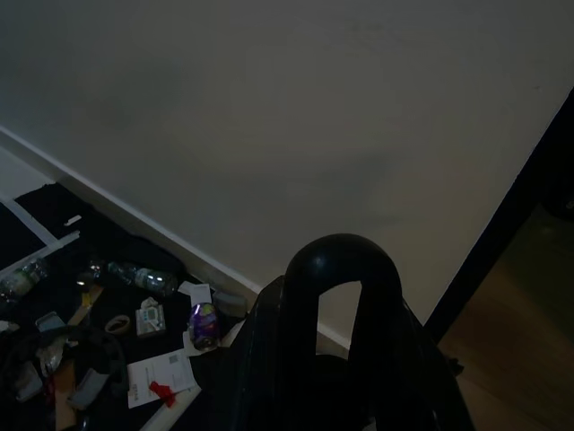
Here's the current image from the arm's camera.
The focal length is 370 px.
The camera is separated from pixel 431,205 by 518 mm.
From where the picture was taken, pixel 477,125 is about 432 mm away.
Looking through the camera, pixel 41,243 is about 1016 mm away.
Of pixel 60,386 and pixel 74,213, the more remote from the camera is pixel 74,213.
